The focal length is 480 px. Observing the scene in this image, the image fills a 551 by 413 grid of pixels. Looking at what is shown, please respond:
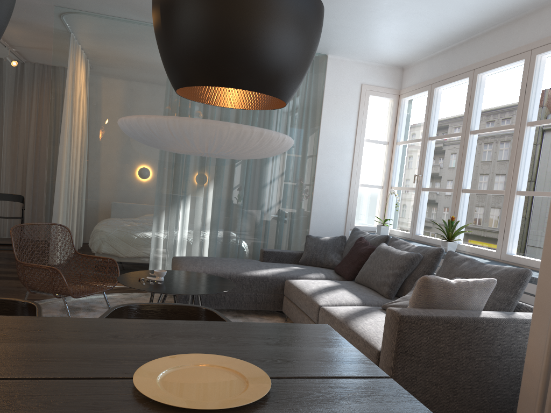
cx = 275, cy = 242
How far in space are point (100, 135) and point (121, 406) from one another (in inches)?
172

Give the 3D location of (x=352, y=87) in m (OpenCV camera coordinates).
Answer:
(0.89, -1.79, 5.52)

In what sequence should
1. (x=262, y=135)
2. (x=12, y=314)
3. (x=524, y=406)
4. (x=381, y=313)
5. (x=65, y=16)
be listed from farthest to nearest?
(x=65, y=16) > (x=262, y=135) > (x=381, y=313) > (x=524, y=406) > (x=12, y=314)

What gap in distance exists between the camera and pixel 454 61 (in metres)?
4.65

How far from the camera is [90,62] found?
4.82 m

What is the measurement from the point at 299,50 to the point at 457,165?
3808 millimetres

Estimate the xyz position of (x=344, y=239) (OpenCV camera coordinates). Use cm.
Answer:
(75, -4, 517)

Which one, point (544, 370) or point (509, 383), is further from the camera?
point (509, 383)

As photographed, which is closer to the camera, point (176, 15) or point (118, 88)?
point (176, 15)

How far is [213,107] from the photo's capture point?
17.0 feet

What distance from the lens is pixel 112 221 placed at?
5.06 metres

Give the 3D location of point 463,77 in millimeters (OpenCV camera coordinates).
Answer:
(1770, -1560, 4492)

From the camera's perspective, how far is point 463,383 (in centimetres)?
251

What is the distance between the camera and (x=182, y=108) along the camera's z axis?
509cm

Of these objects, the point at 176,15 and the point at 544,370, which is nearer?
the point at 176,15

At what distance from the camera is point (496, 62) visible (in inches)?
159

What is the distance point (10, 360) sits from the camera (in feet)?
4.17

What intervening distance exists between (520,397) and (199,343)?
66.4 inches

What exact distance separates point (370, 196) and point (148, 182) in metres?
29.1

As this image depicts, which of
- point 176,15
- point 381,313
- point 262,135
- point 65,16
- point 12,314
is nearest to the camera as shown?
point 176,15

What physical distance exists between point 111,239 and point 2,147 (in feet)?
11.8

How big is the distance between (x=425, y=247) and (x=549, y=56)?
33.6 metres

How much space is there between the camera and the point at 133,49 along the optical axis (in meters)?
4.90
